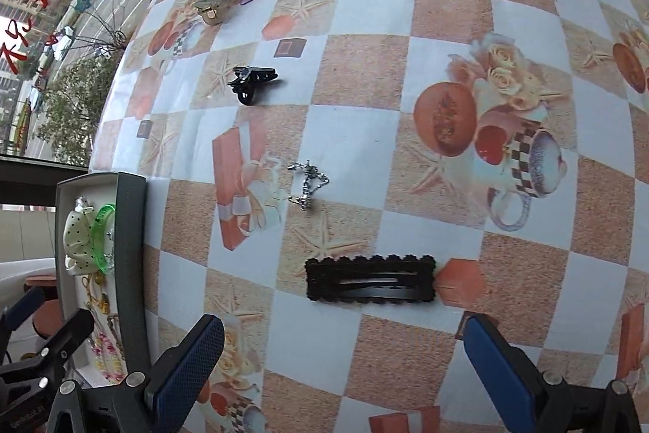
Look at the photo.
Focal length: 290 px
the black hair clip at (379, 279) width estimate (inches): 1.1
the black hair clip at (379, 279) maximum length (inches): 3.1
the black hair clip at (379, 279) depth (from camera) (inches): 6.7
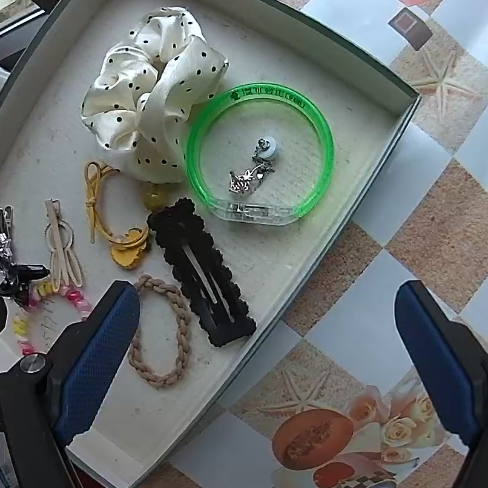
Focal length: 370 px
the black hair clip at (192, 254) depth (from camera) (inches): 7.6
